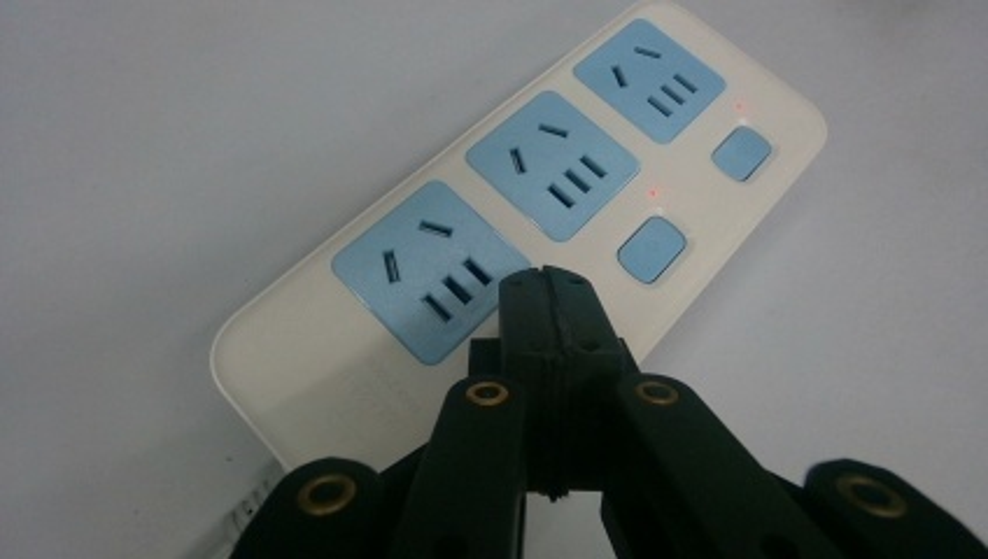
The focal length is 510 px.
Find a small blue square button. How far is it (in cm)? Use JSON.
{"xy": [742, 152], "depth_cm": 13.7}
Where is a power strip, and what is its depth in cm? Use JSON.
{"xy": [618, 175], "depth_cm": 12.9}
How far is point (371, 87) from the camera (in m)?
0.169
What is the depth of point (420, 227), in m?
0.118
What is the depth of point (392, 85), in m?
0.170
